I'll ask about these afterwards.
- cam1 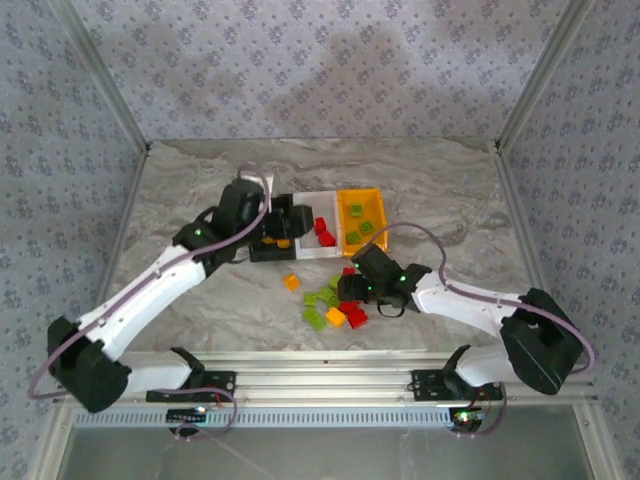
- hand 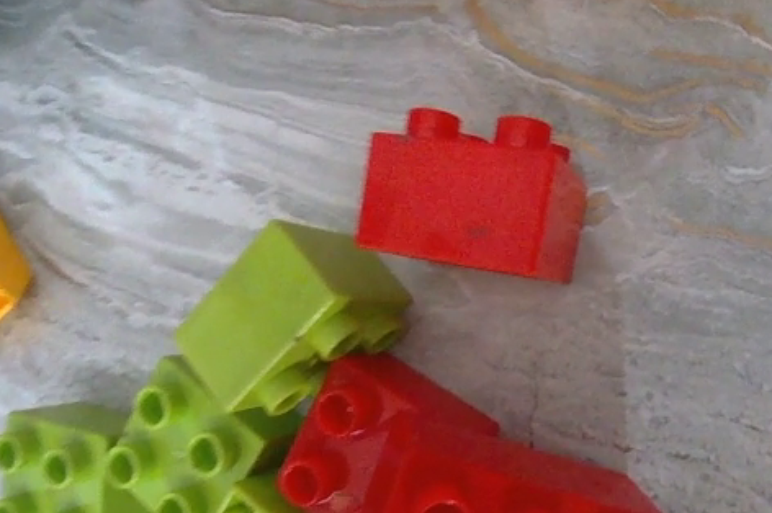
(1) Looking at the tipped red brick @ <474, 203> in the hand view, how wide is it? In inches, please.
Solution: 0.8 inches
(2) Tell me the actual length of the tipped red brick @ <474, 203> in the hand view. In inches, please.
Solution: 1.6 inches
